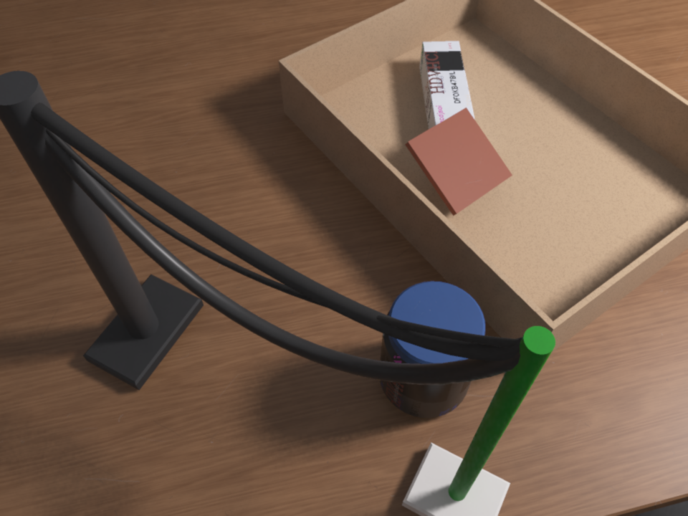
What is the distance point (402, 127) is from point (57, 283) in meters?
0.400

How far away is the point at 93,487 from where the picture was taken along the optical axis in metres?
0.527

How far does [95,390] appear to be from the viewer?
1.879 feet

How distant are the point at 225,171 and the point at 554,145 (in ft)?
1.196

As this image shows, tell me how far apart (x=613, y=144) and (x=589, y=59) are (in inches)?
3.90

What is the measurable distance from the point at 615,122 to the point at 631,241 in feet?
0.553

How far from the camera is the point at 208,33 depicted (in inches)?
33.20

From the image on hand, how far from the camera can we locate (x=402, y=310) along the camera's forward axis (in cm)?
49.7

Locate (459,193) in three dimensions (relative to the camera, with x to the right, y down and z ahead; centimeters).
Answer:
(11.3, -6.3, 63.8)

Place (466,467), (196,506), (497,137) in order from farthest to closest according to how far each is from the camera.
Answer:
(497,137) > (196,506) > (466,467)

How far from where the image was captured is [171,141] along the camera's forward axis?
0.738 meters

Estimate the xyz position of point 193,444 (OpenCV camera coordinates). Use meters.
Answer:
(-0.125, 0.156, 0.546)

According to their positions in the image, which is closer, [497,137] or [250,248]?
[250,248]

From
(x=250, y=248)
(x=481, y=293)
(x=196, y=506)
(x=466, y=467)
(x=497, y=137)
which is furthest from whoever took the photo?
(x=497, y=137)

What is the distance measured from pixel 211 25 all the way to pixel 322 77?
0.201 meters

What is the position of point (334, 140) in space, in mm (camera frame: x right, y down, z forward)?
(-10, -123, 685)

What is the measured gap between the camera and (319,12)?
866 millimetres

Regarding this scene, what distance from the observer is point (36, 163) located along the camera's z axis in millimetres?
390

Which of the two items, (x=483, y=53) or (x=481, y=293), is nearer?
(x=481, y=293)

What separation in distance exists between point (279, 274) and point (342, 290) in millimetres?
267

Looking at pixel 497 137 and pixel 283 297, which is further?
pixel 497 137

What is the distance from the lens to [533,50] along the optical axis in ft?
2.617

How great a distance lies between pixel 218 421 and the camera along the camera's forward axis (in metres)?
0.557
